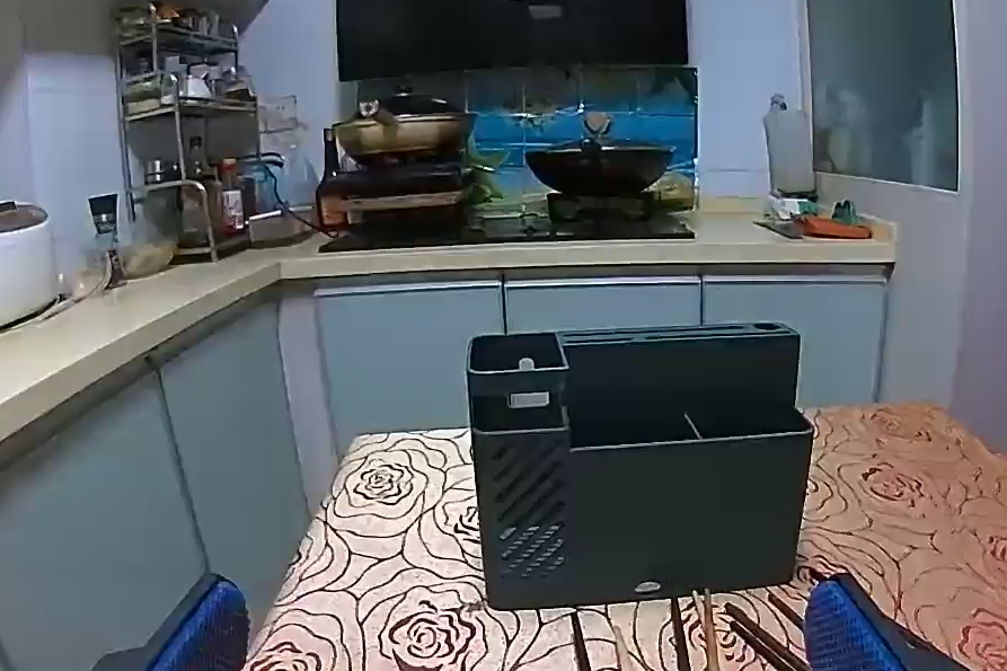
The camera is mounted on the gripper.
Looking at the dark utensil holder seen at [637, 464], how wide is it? 204 mm
